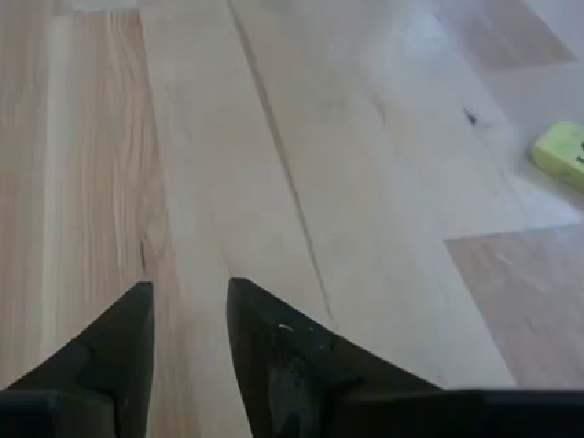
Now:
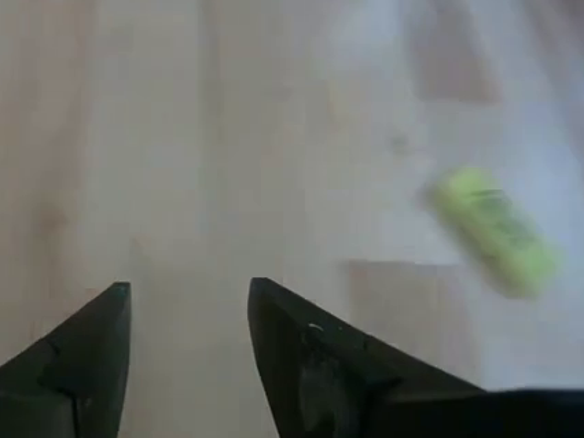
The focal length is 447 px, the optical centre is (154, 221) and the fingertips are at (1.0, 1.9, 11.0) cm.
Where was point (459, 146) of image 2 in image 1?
[542, 106]
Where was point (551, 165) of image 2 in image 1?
out of view
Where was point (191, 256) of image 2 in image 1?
[283, 256]
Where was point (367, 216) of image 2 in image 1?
[456, 192]
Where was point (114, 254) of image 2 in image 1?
[210, 264]
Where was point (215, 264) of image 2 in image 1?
[307, 262]
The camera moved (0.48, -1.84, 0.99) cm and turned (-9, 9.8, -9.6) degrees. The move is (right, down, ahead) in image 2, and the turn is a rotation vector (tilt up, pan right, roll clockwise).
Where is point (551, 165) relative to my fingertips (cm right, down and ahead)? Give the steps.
Same point in image 1: out of view, so can't triangulate
Depth ≈ 18.5 cm
Right of the camera ≈ 16.7 cm
Down from the camera ≈ -2.3 cm
Offset = (right, down, depth) - fingertips = (16.7, -2.3, 18.5) - (1.0, 1.9, 11.0) = (15.7, -4.2, 7.5) cm
Between the fingers? no
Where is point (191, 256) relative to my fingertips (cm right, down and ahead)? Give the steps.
Same point in image 1: (283, 256)
Lens distortion: small
Without the rotation = (283, 256) rotated by (9, -9.8, 9.6) degrees = (202, 200)
Disparity in y = 200 - 256 = -56 px
Pixels from centre = 200 - 221 = -21 px
Depth = (focal length * move down - pixels from centre * move ahead) / disparity = (447 * (-1.84) - (-21) * 0.99) / (-56) = (-822.48 - (-20.79)) / (-56) = -801.69 / (-56) = 14.3 cm
Right of the camera = (x - centre x) * depth / focal length = (191 - 154) * 14.3 / 447 = 1.2 cm
Down from the camera = (y - centre y) * depth / focal length = (256 - 221) * 14.3 / 447 = 1.1 cm
Offset = (right, down, depth) - fingertips = (1.2, 1.1, 14.3) - (1.0, 1.9, 11.0) = (0.2, -0.8, 3.3) cm
Between the fingers? no
